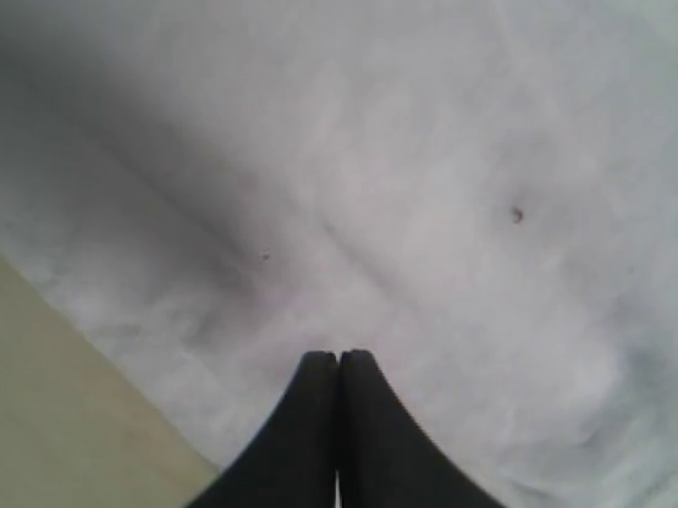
- What distance separates the surface at [81, 171] from the camera? Give it in inches.
- 5.8 inches
- At what distance from the camera does the surface at [594, 115] appear? Give it in inches.
- 5.4 inches
- Say whether the surface at [265, 194] is located less than 3.4 inches from the camera that shot this.
- no
- Depth estimate for the surface at [111, 310], please. Give it in inches.
- 6.2 inches
- Range to the surface at [567, 249]? Give it in inches.
- 5.8 inches
- For the log: distance between the surface at [81, 171] and the surface at [567, 249]? Give it in inches.
- 4.7 inches
